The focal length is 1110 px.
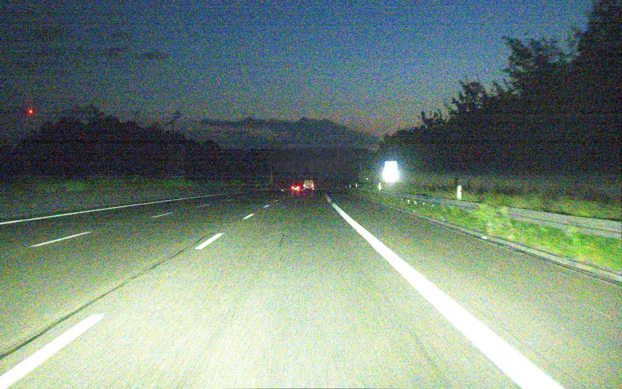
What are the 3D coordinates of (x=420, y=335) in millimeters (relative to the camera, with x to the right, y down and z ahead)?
(1093, 1407, 10830)

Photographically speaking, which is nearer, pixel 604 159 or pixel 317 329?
pixel 317 329

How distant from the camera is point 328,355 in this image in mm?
9502

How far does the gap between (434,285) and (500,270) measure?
3138mm

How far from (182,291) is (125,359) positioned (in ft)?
17.4

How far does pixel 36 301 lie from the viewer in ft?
43.2

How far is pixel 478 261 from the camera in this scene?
2055 cm

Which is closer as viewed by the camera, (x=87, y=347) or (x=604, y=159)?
(x=87, y=347)

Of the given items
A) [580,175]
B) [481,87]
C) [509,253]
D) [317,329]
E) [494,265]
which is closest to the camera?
[317,329]

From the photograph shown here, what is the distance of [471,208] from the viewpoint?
1475 inches

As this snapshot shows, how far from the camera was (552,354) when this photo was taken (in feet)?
31.8

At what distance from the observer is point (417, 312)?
1255cm

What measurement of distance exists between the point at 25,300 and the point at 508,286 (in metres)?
6.74

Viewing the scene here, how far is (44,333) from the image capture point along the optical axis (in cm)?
1050

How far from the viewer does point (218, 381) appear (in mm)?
8270

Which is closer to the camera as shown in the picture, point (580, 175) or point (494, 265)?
point (494, 265)

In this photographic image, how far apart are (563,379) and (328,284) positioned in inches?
288

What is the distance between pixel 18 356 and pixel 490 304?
6374mm

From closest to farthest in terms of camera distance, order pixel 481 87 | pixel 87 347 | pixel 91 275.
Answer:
1. pixel 87 347
2. pixel 91 275
3. pixel 481 87

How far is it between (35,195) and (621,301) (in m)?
31.7

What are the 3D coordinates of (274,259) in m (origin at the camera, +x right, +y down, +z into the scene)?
(-0.63, 1.25, 20.39)

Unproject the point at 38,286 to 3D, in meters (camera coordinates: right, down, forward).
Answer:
(-3.64, 1.28, 14.91)

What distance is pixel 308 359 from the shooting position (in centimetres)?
941
